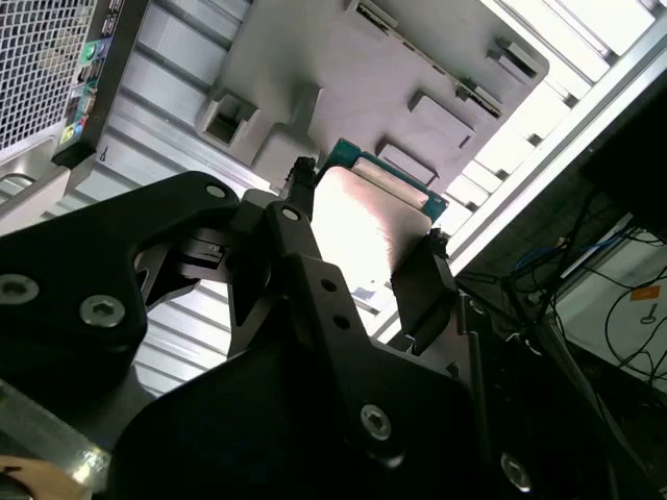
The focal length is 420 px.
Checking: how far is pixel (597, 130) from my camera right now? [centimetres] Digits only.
35.3
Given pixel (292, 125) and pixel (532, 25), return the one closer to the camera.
pixel (292, 125)
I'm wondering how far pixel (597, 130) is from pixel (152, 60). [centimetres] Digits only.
37.9
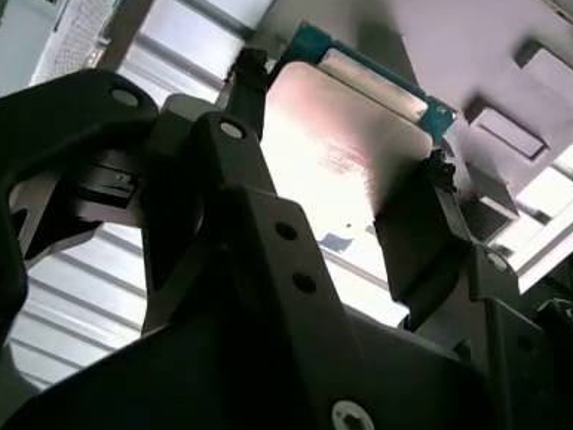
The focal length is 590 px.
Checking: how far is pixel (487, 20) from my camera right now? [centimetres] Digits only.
34.5
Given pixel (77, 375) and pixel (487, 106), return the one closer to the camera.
pixel (77, 375)
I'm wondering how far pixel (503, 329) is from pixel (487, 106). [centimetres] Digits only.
31.2
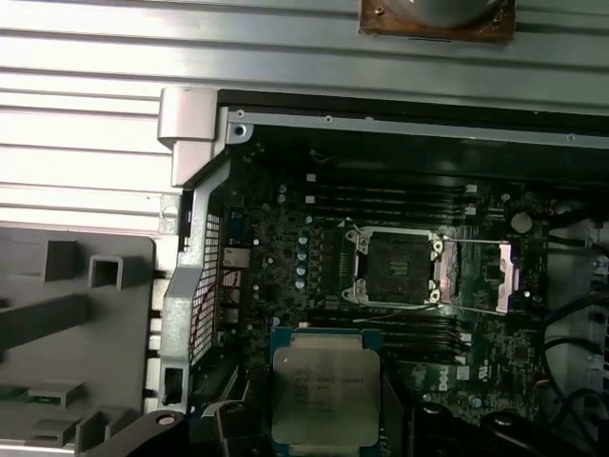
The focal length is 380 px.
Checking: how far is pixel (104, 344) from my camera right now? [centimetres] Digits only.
37.2
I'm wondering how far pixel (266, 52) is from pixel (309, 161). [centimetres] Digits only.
13.7
